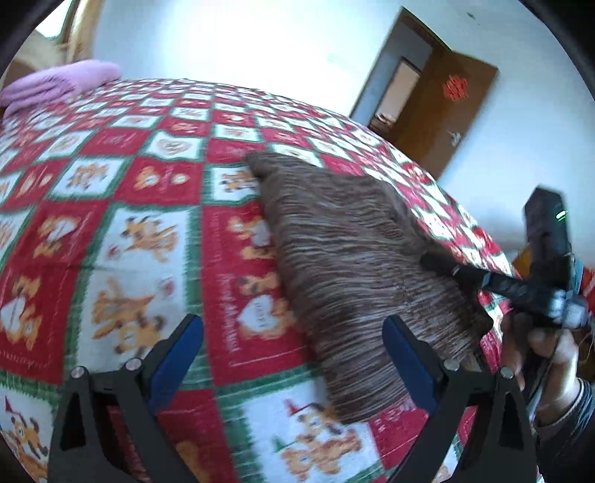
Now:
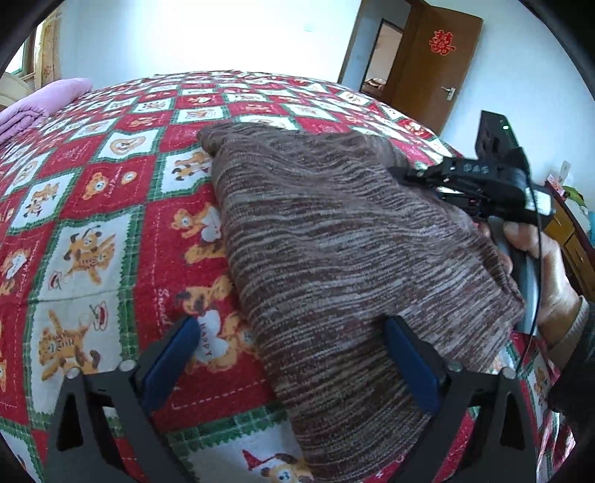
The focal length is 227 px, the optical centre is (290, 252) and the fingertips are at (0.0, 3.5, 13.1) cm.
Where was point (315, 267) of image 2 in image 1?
[341, 270]
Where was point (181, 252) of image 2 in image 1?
[238, 250]
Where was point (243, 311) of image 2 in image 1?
[288, 298]
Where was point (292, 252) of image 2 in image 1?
[325, 262]
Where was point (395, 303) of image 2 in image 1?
[393, 300]
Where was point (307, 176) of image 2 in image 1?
[333, 209]
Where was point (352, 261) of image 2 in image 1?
[364, 270]
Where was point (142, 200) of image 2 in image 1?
[197, 201]
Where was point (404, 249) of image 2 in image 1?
[398, 267]
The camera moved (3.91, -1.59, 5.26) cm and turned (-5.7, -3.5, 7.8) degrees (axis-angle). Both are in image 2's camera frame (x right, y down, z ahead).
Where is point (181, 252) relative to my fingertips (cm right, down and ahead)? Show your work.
Match in image 1: (238, 250)
Lens distortion: too large to triangulate
Depth by eye ≈ 13.9 cm
Right of the camera ≈ -7.3 cm
Down from the camera ≈ 0.0 cm
From the fingertips = (right, down, depth) - fingertips = (-7.3, 0.0, 13.9) - (0.0, 3.5, 13.1) = (-7.3, -3.5, 0.8) cm
If I closed now, would that point be between the fingertips? no
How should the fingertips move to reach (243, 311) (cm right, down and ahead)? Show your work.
Match in image 1: (288, 298)
Lens distortion: small
Without the rotation = (288, 298) rotated by (5.7, 3.5, -7.8) degrees = (306, 274)
Shift in x = 306 - 243 = 63 px
Pixels from centre = 306 - 290 = 16 px
Depth = (focal length × move right - pixels from centre × move ahead) / shift = (227 × 3.91 - 16 × 5.26) / 63 = (887.57 - 84.16) / 63 = 803.41 / 63 = 12.8 cm
Right of the camera ≈ -2.8 cm
Down from the camera ≈ 3.5 cm
From the fingertips = (right, down, depth) - fingertips = (-2.8, 3.5, 12.8) - (0.0, 3.5, 13.1) = (-2.8, 0.0, -0.3) cm
If I closed now, would that point be between the fingertips? maybe
